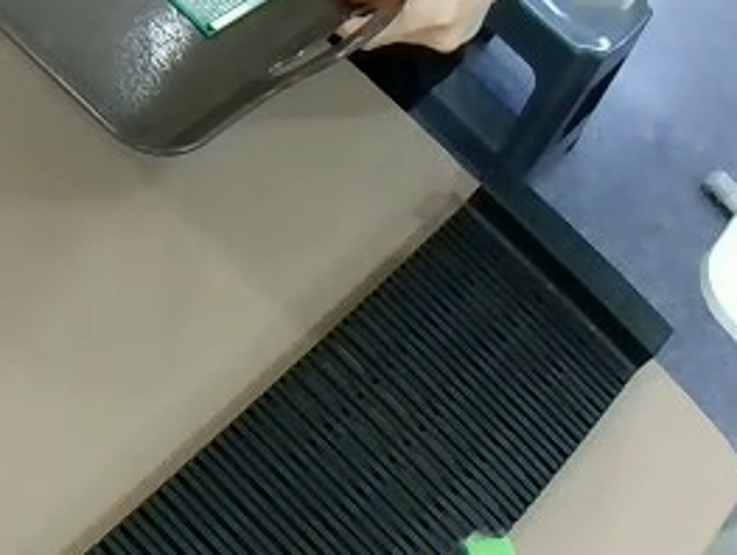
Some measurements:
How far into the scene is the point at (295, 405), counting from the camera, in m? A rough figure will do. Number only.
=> 0.65
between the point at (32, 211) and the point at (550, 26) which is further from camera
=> point at (550, 26)
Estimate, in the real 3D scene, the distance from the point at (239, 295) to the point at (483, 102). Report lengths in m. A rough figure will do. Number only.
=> 1.24
